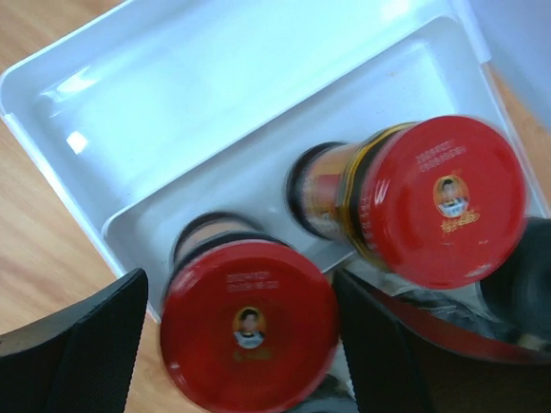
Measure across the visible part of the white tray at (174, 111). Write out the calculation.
True size ≈ 27.7 cm
Edges: (50, 183), (484, 68)
Apparent size = sqrt((484 - 50)^2 + (183 - 68)^2) = 449 px
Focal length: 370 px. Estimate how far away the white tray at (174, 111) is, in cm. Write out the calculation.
Depth = focal length * true size / apparent size = 370 * 27.7 / 449 = 22.8 cm
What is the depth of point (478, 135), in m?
0.13
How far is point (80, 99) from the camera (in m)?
0.24
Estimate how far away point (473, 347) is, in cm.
6.9
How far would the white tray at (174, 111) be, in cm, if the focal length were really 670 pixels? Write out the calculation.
Depth = focal length * true size / apparent size = 670 * 27.7 / 449 = 41.3 cm
